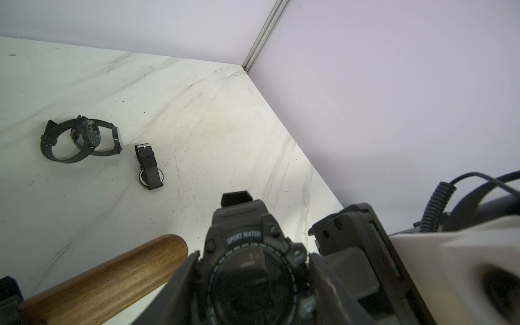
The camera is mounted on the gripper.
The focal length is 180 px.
* **the black sport watch at 247,270 fingertip range:** 16 millimeters
